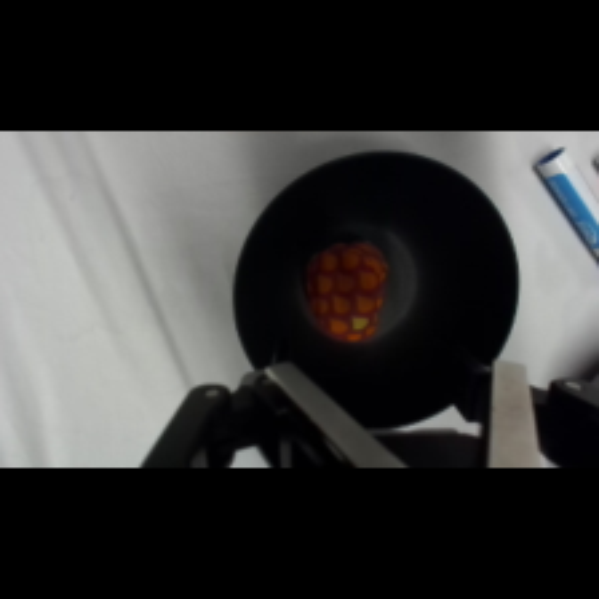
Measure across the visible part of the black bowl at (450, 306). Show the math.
Physical size ≈ 17.1 cm
Edge pixels: (259, 217), (502, 348)
Apparent size = √((502 − 259)² + (348 − 217)²) = 276 px
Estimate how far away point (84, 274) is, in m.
0.247
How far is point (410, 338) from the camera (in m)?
0.255
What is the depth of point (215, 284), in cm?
25.2
